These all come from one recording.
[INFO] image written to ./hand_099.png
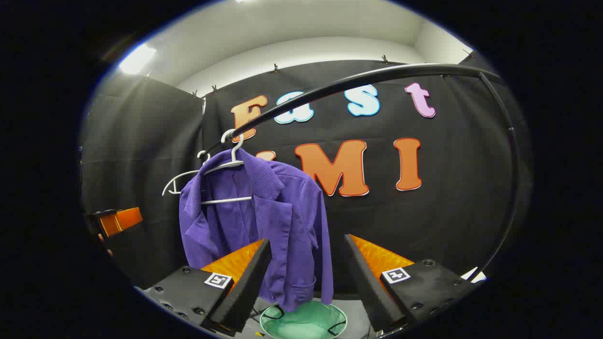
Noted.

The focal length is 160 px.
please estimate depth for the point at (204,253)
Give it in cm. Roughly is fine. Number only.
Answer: 31
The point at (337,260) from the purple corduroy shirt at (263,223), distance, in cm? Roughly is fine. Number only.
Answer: 67
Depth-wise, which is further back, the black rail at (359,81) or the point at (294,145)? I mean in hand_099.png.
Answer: point at (294,145)
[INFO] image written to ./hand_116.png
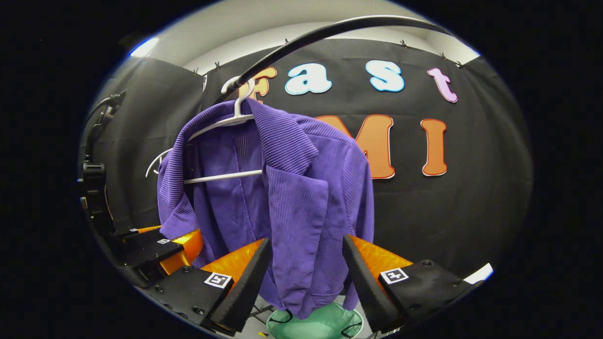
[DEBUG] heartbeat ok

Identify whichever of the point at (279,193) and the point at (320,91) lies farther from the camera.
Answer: point at (320,91)
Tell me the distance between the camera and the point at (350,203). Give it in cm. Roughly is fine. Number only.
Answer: 21
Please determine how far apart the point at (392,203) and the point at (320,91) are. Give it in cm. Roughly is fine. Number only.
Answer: 64
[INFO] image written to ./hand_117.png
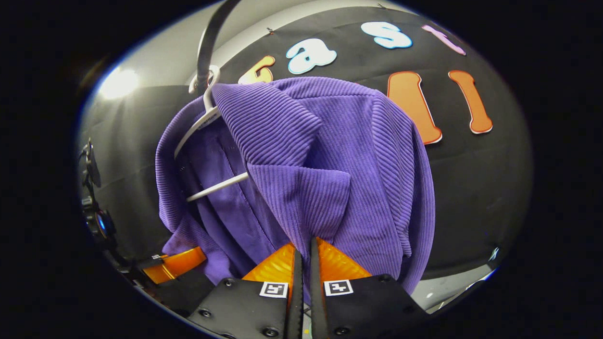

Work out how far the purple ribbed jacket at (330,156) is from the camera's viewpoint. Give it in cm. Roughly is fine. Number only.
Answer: 12
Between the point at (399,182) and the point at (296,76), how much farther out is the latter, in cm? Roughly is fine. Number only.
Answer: 40
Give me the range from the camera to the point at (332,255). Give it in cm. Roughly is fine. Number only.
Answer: 10
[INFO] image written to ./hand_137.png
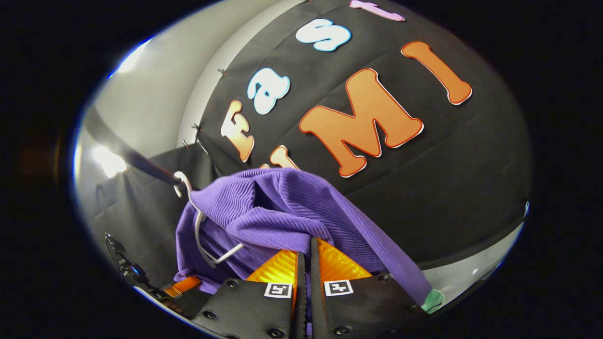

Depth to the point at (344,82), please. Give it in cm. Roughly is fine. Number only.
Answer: 43
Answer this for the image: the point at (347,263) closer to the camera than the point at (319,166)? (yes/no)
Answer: yes
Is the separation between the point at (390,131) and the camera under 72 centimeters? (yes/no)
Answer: yes
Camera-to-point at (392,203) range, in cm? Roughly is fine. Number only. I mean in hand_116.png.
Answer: 58
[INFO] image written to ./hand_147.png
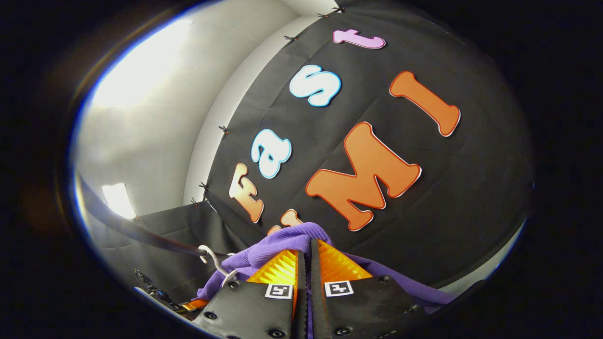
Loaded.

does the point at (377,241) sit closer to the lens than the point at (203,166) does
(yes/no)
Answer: yes
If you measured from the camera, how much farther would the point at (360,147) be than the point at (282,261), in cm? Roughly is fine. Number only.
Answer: 40
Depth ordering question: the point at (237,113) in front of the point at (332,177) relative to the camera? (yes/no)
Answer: no
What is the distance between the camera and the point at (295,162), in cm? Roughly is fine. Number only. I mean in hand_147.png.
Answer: 62
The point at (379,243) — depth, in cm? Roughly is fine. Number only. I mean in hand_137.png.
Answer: 11
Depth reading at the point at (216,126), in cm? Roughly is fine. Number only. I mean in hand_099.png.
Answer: 83
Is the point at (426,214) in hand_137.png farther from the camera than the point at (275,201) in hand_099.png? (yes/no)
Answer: yes
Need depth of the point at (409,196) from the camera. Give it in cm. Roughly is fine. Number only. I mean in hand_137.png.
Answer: 48
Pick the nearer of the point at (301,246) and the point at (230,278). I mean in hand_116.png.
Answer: point at (230,278)
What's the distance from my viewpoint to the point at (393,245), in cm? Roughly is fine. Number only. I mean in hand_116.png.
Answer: 59
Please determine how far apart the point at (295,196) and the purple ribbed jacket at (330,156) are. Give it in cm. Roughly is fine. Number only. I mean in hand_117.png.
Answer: 5
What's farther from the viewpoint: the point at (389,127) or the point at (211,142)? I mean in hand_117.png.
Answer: point at (211,142)
